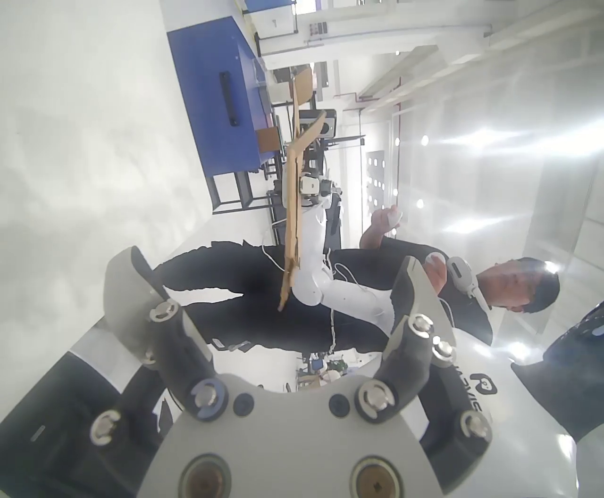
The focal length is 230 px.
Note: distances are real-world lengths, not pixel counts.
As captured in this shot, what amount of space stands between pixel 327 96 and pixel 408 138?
262.4 centimetres

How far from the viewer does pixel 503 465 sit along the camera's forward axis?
0.233m

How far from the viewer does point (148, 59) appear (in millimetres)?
436

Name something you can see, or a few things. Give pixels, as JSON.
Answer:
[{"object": "carton", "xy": [293, 208]}]

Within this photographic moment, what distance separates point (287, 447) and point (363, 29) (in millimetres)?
6556

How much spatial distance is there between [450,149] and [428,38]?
233.9 centimetres

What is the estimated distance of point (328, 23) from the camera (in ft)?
14.765

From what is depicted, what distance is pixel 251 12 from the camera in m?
3.989

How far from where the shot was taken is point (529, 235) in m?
3.729

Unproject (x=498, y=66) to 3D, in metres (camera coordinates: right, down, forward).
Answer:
(3.989, -3.552, 3.943)

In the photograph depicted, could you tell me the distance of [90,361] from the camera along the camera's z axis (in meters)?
0.566

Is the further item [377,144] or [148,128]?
[377,144]

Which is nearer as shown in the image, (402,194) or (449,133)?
(449,133)

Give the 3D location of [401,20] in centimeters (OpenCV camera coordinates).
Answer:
(217.9, -459.1, 418.3)

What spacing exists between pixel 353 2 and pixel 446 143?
12.412 feet

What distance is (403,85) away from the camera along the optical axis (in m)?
5.408

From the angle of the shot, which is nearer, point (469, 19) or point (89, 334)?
point (89, 334)

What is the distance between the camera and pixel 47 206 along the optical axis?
23.5 centimetres
